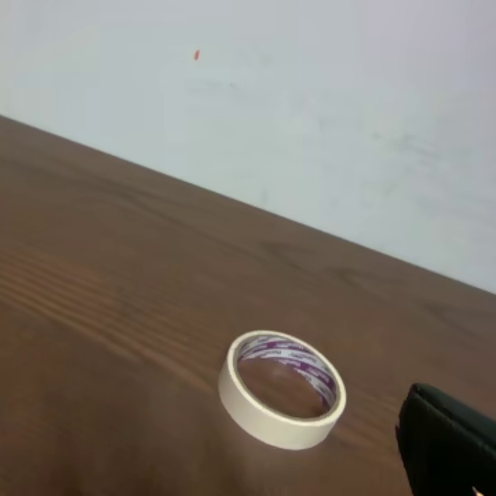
- Set the gripper width for the white tape roll at 292,433: how wide is it? Give it in m.
- 0.084 metres.
- In this picture, how far from the camera is the white tape roll at 292,433? Give it in m.
- 0.294 metres.
